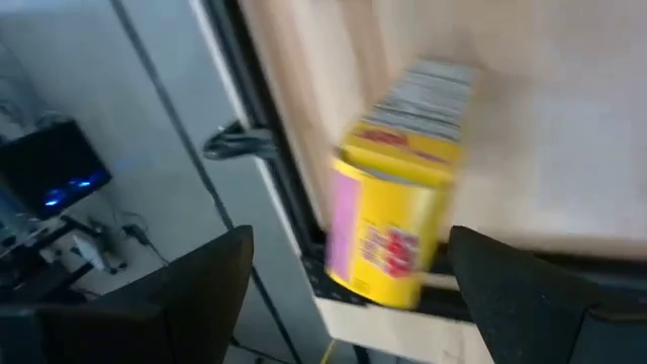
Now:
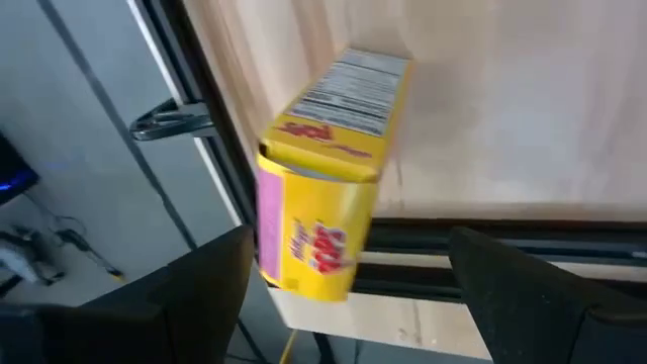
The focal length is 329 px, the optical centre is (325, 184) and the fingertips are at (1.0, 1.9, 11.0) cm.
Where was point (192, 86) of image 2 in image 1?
[258, 110]
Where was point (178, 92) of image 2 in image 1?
[245, 116]
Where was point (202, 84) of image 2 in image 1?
[266, 108]
